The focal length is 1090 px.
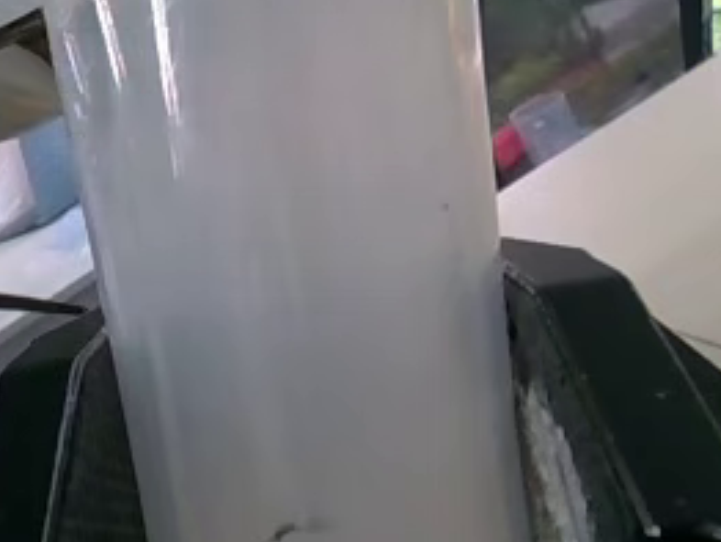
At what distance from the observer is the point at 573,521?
74mm

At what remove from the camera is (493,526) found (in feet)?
0.27

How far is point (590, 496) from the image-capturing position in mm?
70

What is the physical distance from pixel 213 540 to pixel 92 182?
2.9cm

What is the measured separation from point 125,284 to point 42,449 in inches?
0.60

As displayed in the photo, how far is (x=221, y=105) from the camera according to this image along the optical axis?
0.251ft

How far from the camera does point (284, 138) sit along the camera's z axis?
3.03 inches

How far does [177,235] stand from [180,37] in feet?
0.05

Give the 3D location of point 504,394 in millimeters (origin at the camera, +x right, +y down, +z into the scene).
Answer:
(11, 9, 83)

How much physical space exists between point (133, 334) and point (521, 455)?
0.03m

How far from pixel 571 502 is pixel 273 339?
0.02 m

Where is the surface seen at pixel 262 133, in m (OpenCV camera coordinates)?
(-0.007, -0.010, 0.077)

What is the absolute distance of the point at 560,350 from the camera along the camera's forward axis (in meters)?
0.07

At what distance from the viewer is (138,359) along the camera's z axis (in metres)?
0.08

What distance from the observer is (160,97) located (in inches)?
3.03

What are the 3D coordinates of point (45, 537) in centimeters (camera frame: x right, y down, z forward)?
(-1.9, 1.6, 6.3)

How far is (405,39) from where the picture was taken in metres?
0.08

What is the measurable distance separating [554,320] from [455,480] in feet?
0.05
